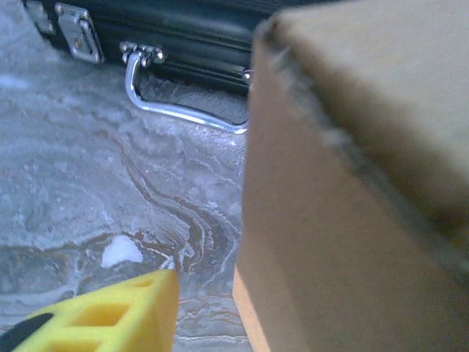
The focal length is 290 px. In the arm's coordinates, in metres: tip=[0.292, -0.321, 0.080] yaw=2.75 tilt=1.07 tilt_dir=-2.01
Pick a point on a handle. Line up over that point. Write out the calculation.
Handle: pixel (178, 111)
Going straight down, the gripper lands at: (231, 317)
Offset right in the picture ≈ -0.042 m
Offset up in the picture ≈ 0.132 m
Picture right, in the arm's axes = (cos(yaw), sin(yaw)) = (cos(2.75), sin(2.75)) = (-0.924, 0.382)
Picture up, in the arm's axes = (-sin(yaw), cos(yaw)) = (-0.382, -0.924)
Move = offset right * picture right + offset up * picture up = -0.042 * (-0.924, 0.382) + 0.132 * (-0.382, -0.924) = (-0.012, -0.138) m
Target = tip + move = (0.292, -0.321) + (-0.012, -0.138) = (0.280, -0.459) m
Distance to move = sqrt((-0.012)^2 + (-0.138)^2) = 0.139 m
Already lined up (within 0.02 m)? 0.139 >= 0.02, so no
